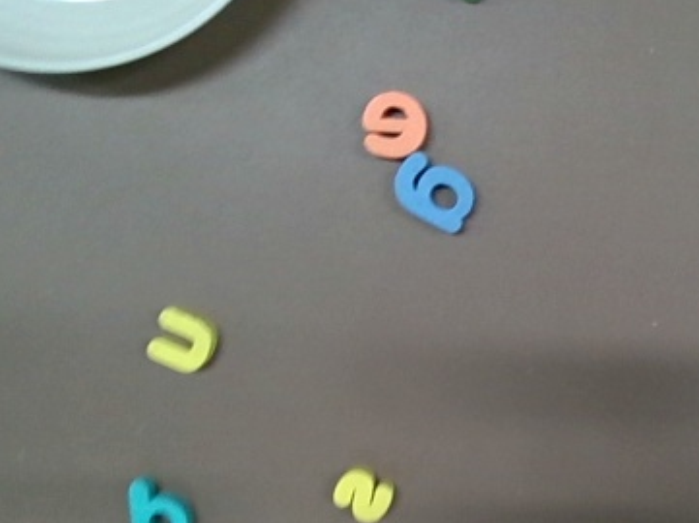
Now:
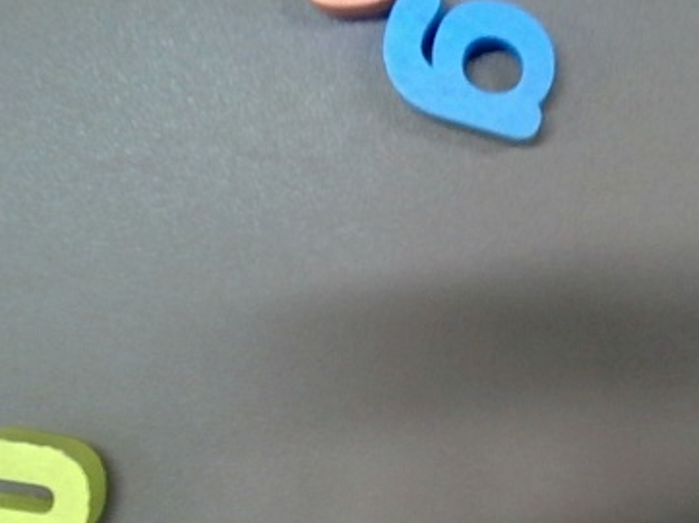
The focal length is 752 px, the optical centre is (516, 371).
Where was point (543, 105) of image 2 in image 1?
[464, 219]
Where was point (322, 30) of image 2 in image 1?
[370, 161]
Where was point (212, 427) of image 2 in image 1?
[273, 331]
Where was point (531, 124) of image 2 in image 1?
[457, 226]
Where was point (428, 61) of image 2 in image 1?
[414, 189]
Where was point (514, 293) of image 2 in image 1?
[432, 302]
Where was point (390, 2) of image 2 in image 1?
[403, 159]
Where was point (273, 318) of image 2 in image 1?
[316, 287]
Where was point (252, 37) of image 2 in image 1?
[337, 157]
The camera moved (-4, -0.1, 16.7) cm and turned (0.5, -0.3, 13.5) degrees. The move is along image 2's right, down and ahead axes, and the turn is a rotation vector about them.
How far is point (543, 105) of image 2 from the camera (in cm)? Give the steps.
In image 1: (464, 219)
Lens distortion: small
Without the rotation = (464, 219) rotated by (-0.5, 0.3, -13.5) degrees = (435, 242)
Shift in y = 242 - 105 = 137 px
Pixels from centre = 242 - 371 = -129 px
Depth = (focal length · move down - pixels from centre · move ahead) / shift = (752 · (-0.1) - (-129) · 16.7) / 137 = (-75.2 - (-2154.3)) / 137 = 2079.1 / 137 = 15.2 cm
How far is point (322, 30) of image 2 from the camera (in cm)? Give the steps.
In image 1: (370, 161)
Lens distortion: small
Without the rotation = (370, 161) rotated by (-0.5, 0.3, -13.5) degrees = (330, 207)
Shift in y = 207 - 30 = 177 px
Pixels from centre = 207 - 371 = -164 px
Depth = (focal length · move down - pixels from centre · move ahead) / shift = (752 · (-0.1) - (-164) · 16.7) / 177 = (-75.2 - (-2738.8)) / 177 = 2663.6 / 177 = 15.0 cm
